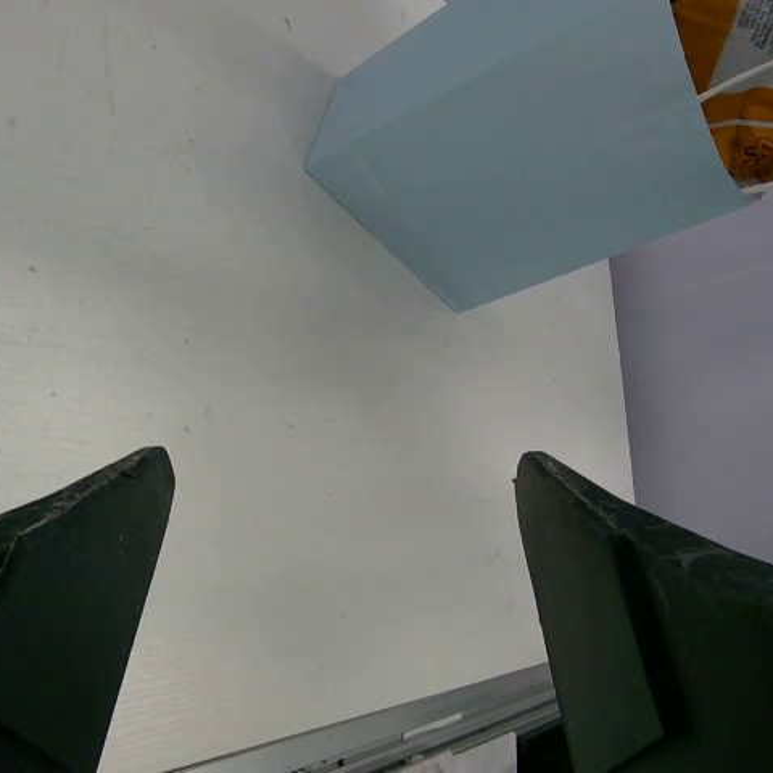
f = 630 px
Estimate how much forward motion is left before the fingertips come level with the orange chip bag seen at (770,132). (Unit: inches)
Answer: 10.9 inches
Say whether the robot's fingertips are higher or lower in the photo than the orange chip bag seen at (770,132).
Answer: lower
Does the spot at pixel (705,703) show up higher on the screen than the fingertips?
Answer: no
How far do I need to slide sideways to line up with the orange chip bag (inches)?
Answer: 9.7 inches right
